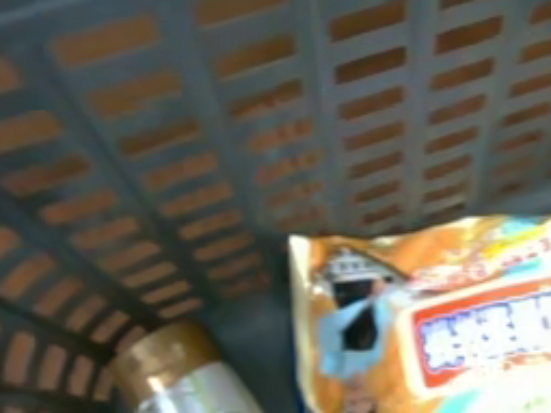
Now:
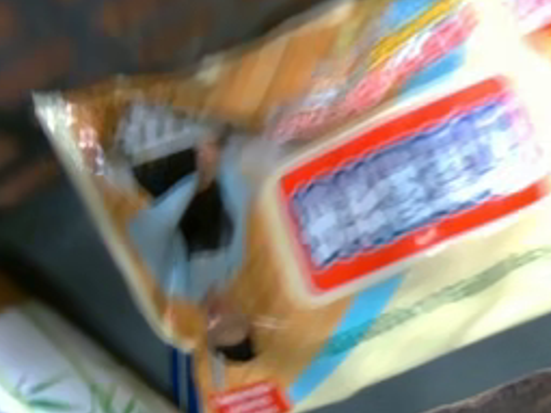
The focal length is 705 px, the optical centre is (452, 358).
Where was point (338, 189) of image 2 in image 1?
[452, 324]
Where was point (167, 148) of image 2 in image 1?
[358, 275]
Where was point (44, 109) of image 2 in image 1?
[294, 240]
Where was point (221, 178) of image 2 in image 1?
[376, 304]
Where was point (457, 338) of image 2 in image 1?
out of view
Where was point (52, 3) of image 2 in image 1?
[341, 185]
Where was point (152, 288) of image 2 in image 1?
[313, 366]
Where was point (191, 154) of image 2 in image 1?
[370, 283]
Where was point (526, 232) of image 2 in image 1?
out of view
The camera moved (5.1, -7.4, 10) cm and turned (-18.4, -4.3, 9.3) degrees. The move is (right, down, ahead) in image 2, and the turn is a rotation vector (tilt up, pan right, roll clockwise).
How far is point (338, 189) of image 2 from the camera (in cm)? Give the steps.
In image 1: (452, 324)
Lens distortion: small
With the camera's turn undone = (452, 324) rotated by (18.4, 4.3, -9.3) degrees = (482, 82)
Disparity in x = 482 - 338 = 144 px
Pixels from centre = 482 - 452 = 30 px
Depth = (focal length * move right - pixels from centre * move ahead) / disparity = (705 * 5.1 - 30 * 10) / 144 = (3595.5 - 300) / 144 = 3295.5 / 144 = 22.9 cm
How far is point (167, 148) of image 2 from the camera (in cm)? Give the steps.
In image 1: (358, 275)
Lens distortion: small
With the camera's turn undone = (358, 275) rotated by (18.4, 4.3, -9.3) degrees = (373, 44)
Disparity in x = 373 - 167 = 206 px
Pixels from centre = 373 - 452 = -79 px
Depth = (focal length * move right - pixels from centre * move ahead) / disparity = (705 * 5.1 - (-79) * 10) / 206 = (3595.5 - (-790)) / 206 = 4385.5 / 206 = 21.3 cm
